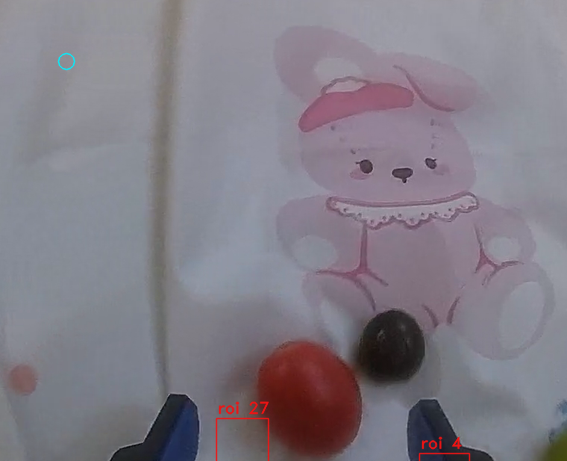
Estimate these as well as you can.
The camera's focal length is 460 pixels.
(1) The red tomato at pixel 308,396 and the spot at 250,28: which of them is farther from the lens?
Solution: The spot at 250,28.
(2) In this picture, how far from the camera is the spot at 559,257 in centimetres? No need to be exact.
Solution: 17 centimeters.
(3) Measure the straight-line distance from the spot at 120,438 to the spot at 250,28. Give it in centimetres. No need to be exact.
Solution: 18 centimeters.
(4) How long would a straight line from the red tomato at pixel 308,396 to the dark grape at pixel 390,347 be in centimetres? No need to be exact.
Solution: 4 centimeters.
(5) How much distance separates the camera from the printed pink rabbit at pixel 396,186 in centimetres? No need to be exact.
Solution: 18 centimeters.
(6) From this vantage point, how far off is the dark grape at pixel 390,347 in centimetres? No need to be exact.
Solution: 15 centimeters.
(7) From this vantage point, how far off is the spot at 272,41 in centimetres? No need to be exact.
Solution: 20 centimeters.
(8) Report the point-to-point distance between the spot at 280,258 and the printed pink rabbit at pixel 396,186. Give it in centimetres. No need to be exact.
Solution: 6 centimeters.
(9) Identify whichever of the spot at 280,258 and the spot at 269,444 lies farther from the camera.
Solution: The spot at 280,258.
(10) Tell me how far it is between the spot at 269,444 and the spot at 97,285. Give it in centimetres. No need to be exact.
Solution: 8 centimeters.
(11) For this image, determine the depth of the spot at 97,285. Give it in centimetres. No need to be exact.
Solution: 14 centimeters.
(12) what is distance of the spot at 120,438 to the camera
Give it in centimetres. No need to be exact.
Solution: 13 centimeters.
